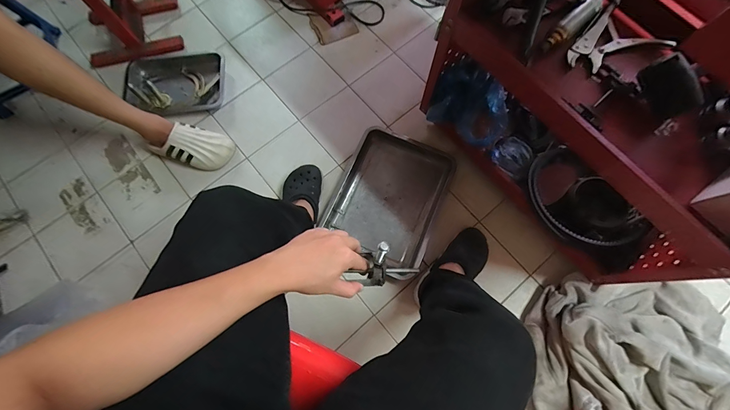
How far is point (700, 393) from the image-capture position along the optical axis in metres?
0.773

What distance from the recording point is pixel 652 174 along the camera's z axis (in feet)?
1.962

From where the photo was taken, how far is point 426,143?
96.3cm

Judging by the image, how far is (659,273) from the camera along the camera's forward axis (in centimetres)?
64.1

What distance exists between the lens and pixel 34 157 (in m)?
0.879

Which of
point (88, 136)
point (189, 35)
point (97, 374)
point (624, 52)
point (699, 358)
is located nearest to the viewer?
point (97, 374)

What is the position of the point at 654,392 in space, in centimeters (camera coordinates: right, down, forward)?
(69.8, 45.2, 77.0)

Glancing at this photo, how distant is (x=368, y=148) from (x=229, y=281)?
0.676m

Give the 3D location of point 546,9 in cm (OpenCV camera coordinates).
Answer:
(37.1, -39.8, 65.1)

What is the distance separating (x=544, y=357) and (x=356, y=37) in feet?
3.497

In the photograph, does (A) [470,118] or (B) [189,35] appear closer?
(A) [470,118]

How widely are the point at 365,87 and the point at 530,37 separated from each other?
0.511 m

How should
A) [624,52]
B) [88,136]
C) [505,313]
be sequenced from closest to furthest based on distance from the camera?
[505,313]
[624,52]
[88,136]

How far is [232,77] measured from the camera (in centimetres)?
97.3

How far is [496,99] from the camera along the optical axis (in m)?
0.800

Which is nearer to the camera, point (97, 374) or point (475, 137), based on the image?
point (97, 374)

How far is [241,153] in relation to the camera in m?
0.936

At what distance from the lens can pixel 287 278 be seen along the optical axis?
0.359 meters

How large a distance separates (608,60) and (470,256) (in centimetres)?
50.4

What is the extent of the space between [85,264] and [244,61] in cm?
71.7

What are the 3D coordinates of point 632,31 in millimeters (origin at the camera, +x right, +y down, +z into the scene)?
(537, -349, 641)

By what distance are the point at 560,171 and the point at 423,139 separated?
37.5 cm

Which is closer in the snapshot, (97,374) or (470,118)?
(97,374)
